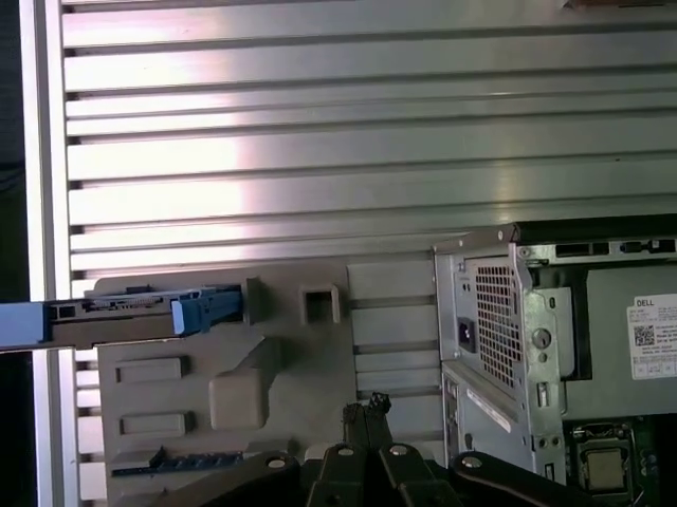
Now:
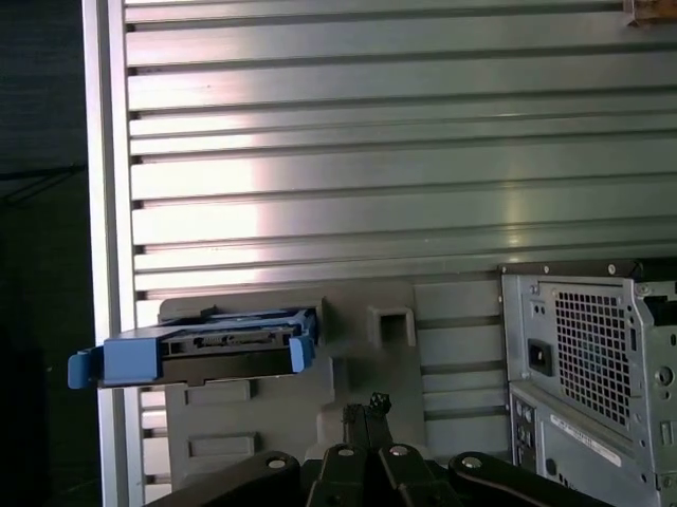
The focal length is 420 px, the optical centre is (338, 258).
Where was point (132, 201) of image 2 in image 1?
[69, 181]
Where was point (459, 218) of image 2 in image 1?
[394, 198]
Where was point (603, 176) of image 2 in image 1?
[539, 157]
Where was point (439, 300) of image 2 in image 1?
[373, 280]
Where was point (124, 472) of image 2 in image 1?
[59, 451]
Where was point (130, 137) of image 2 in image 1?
[67, 118]
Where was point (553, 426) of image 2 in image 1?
[469, 399]
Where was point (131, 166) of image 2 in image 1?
[68, 146]
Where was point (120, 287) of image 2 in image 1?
[55, 266]
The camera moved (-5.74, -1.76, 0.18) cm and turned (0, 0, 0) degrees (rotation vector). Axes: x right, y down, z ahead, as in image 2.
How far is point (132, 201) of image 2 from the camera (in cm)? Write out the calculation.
In image 1: (69, 181)
Lens distortion: small
Without the rotation = (69, 181) rotated by (0, 0, 0) degrees = (69, 181)
Shift in x = 69 - 132 = -63 px
Pixels from centre = 69 - 338 = -269 px
Depth = (focal length * move right - pixels from centre * move ahead) / shift = (420 * (-5.74) - (-269) * 0.18) / (-63) = (-2410.8 - (-48.42)) / (-63) = -2362.38 / (-63) = 37.5 cm
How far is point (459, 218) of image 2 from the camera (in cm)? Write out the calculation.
In image 1: (394, 198)
Lens distortion: small
Without the rotation = (394, 198) rotated by (0, 0, 0) degrees = (394, 198)
Shift in x = 394 - 459 = -65 px
Pixels from centre = 394 - 338 = 56 px
Depth = (focal length * move right - pixels from centre * move ahead) / shift = (420 * (-5.74) - 56 * 0.18) / (-65) = (-2410.8 - 10.08) / (-65) = -2420.88 / (-65) = 37.2 cm
